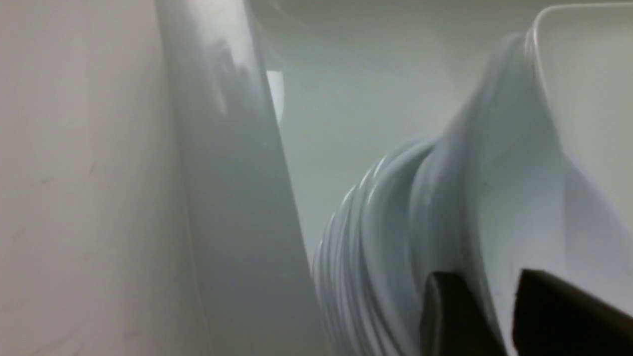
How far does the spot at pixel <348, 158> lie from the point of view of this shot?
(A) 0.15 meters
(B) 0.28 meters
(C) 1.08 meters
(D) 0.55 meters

(B)

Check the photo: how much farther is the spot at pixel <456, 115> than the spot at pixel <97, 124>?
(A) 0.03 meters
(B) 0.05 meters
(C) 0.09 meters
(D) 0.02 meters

(B)

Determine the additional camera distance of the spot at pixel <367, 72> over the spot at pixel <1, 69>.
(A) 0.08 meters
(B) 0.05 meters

(B)

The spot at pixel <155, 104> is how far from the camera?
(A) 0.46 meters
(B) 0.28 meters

(B)

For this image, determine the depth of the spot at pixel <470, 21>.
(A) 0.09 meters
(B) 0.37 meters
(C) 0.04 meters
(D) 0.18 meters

(B)

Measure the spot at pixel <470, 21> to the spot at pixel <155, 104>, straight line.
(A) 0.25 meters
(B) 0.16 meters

(A)

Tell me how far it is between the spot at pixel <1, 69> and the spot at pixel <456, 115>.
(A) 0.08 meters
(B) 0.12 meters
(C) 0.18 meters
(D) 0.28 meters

(D)

